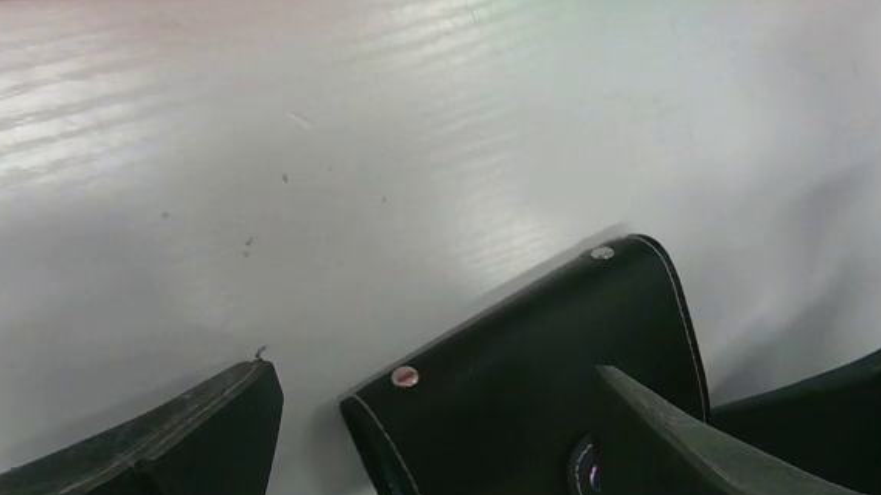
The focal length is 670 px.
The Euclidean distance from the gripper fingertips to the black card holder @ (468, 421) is 3.0 centimetres.
